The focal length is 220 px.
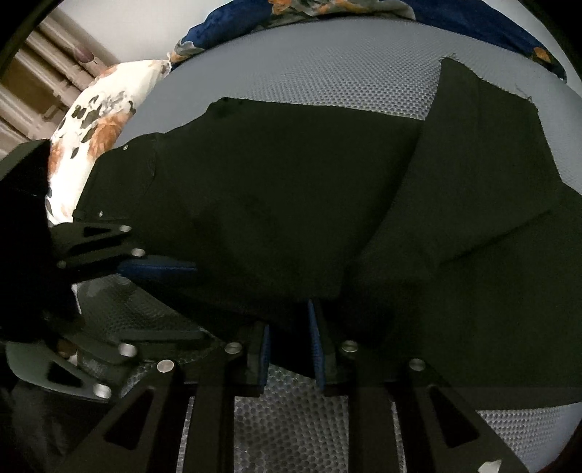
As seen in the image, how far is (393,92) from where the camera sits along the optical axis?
0.532 feet

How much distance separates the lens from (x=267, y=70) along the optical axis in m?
0.239

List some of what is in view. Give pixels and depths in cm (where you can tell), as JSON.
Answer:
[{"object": "cloth", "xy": [291, 204], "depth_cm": 15.0}, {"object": "flowered pillow", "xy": [98, 120]}]

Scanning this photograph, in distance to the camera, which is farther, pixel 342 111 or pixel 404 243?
pixel 342 111

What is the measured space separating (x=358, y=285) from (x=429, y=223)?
5.8 centimetres

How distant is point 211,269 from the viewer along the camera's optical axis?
0.479 ft

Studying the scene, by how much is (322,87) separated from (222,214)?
16.9 centimetres

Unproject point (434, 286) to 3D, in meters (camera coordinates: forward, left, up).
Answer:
(0.108, -0.084, -0.024)

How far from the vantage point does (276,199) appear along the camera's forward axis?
0.508ft

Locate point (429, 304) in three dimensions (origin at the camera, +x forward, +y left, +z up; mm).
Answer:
(106, -79, -33)

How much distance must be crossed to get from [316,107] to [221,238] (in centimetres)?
13.9

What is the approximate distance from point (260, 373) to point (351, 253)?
3.41 inches

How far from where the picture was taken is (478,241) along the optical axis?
0.323 ft

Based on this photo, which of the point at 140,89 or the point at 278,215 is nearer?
the point at 278,215

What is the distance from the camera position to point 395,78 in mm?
166

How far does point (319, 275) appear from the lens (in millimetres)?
130

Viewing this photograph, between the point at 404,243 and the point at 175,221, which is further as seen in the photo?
the point at 175,221

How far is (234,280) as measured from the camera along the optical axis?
0.457 feet
